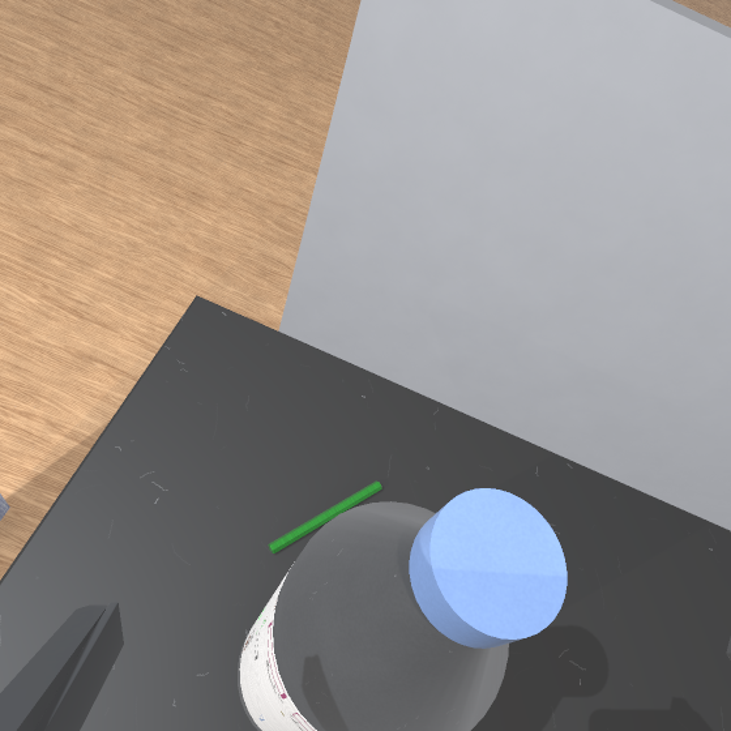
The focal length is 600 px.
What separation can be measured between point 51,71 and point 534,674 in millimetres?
2042

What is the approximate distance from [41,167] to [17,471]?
845mm

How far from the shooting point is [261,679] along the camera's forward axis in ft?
0.69

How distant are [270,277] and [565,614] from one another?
52.64 inches

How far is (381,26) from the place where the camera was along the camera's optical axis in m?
0.55

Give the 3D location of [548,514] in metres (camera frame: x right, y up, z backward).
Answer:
(0.116, -0.095, -0.380)

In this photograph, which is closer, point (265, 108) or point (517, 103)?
point (517, 103)

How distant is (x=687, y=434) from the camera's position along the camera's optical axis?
85.1 cm

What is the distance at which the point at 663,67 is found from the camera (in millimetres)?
505

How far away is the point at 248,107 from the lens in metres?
1.91

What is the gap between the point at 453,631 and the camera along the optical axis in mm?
120

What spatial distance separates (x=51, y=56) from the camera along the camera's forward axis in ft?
5.90

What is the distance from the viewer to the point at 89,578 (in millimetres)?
294

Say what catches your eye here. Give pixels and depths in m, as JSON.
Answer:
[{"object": "bottle", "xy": [373, 625], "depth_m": 0.142}]

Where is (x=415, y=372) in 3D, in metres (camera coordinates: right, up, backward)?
(0.079, -0.011, -0.943)

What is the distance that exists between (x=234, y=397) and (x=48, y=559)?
0.13m

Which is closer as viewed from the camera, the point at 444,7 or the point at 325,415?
the point at 325,415

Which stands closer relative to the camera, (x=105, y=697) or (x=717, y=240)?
(x=105, y=697)
